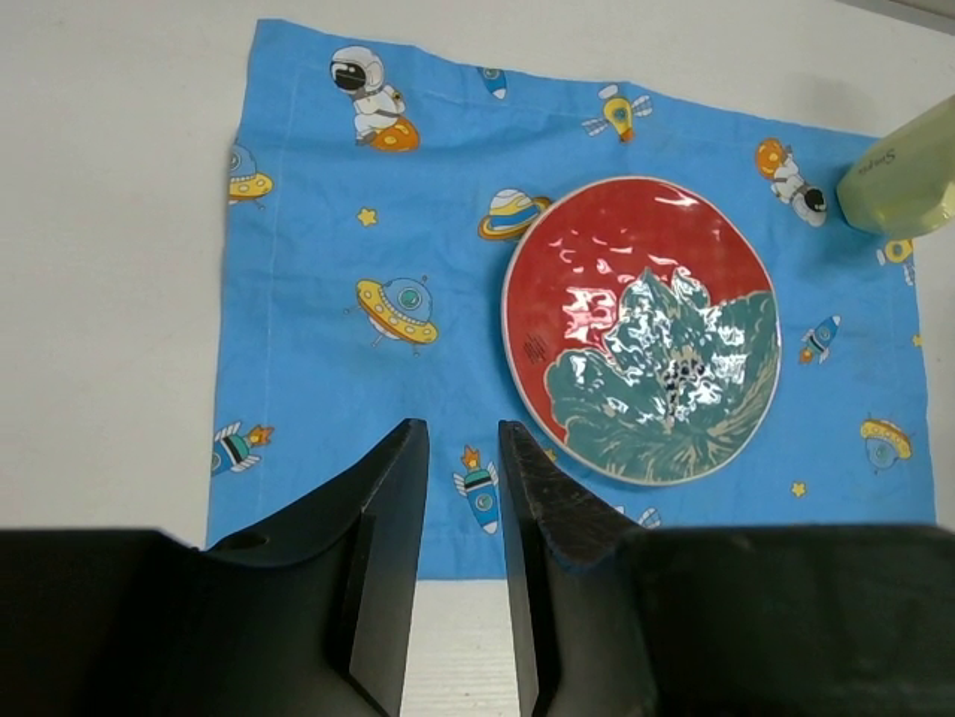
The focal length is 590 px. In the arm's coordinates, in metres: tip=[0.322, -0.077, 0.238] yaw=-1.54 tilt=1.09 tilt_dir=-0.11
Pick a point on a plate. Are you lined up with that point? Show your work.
Plate: at (642, 351)
Spot straight below the gripper: (379, 457)
Offset right in the image: about 0.179 m
Offset up in the image: about 0.074 m
Image right, in the arm's axes = (cos(yaw), sin(yaw)) = (cos(-1.54), sin(-1.54)) = (0.031, -1.000)
Image up, in the arm's axes = (-sin(yaw), cos(yaw)) = (1.000, 0.031)
Move = offset right * image right + offset up * image up = 0.179 * (0.031, -1.000) + 0.074 * (1.000, 0.031) = (0.080, -0.177) m
Goal = tip + move = (0.322, -0.077) + (0.080, -0.177) = (0.402, -0.254) m
Distance to move = sqrt(0.080^2 + (-0.177)^2) = 0.194 m
Lined up (within 0.02 m)? 0.194 >= 0.02, so no
